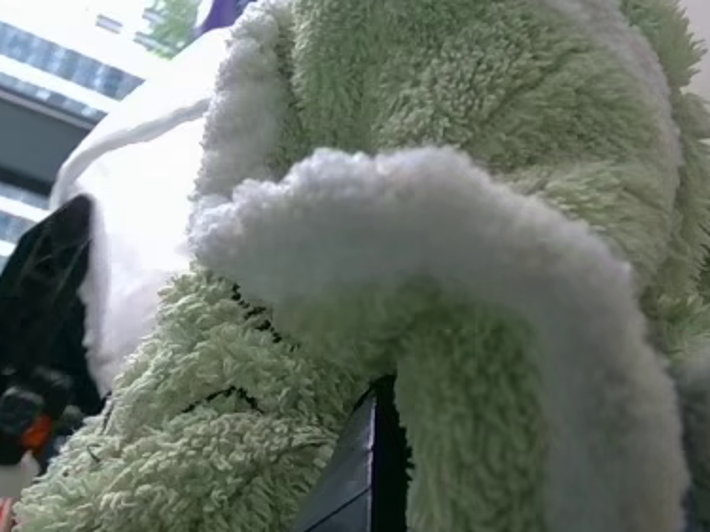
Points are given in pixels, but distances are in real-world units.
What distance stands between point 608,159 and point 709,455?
1.30 inches

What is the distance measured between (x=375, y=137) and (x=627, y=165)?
0.029 meters

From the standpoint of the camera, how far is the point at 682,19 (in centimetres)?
9.4

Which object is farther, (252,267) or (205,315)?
(205,315)

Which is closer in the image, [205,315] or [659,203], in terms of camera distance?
[659,203]

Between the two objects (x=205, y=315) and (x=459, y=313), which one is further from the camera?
(x=205, y=315)

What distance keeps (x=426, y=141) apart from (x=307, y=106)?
0.021m

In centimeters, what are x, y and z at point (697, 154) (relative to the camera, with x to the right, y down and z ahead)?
(4.3, -1.4, 9.3)

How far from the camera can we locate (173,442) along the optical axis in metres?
0.094

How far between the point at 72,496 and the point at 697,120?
0.307 ft

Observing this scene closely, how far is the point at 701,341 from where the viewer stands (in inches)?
3.33

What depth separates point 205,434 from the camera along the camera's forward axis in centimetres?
9.2

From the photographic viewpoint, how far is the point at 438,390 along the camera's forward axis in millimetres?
60

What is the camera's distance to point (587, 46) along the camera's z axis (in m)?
0.080

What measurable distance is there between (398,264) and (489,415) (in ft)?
0.047

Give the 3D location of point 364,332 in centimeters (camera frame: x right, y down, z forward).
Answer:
(0.1, 0.6, 6.8)

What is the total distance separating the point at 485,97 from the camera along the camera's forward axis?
0.261 feet

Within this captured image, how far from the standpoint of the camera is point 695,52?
96mm

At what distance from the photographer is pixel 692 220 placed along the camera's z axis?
0.091 meters

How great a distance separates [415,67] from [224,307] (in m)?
0.040

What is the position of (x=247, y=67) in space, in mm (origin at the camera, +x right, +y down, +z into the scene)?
(-14, -27, 103)
